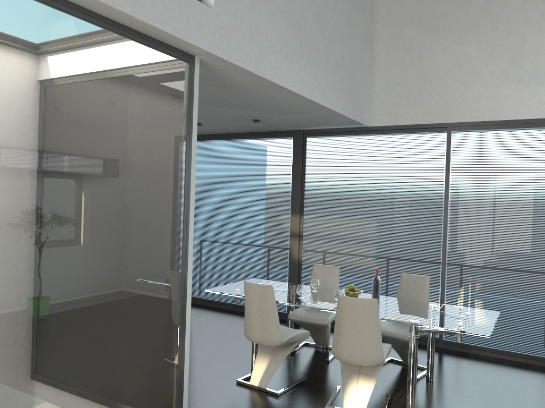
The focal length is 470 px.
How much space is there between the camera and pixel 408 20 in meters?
5.89

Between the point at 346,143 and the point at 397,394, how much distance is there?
3253 mm

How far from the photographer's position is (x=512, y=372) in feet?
16.0

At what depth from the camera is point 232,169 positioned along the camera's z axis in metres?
7.22

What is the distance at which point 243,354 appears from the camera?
515 cm

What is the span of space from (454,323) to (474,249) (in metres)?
1.85

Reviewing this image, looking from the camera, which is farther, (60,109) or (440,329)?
(440,329)

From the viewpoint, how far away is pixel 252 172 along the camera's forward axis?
704cm

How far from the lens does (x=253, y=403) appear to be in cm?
393

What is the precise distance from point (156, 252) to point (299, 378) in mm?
2227

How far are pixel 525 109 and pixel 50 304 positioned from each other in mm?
5089

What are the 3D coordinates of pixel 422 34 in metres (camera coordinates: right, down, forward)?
(1.85, -2.09, 5.80)

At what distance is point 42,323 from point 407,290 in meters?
3.70

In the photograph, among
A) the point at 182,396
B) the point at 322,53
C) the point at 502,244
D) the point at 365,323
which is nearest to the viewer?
the point at 182,396

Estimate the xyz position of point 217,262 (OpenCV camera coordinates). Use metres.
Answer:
(-0.85, 0.90, 7.32)

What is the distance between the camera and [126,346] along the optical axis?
2881mm

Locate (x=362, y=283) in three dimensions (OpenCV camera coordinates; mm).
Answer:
(1170, 1038, 6159)

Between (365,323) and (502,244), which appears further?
(502,244)

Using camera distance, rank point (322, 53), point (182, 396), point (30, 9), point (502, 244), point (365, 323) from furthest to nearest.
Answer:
point (502, 244)
point (322, 53)
point (365, 323)
point (182, 396)
point (30, 9)

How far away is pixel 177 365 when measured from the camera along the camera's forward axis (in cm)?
329

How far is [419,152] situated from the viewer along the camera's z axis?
5831mm

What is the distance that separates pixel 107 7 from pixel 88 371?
1999 millimetres
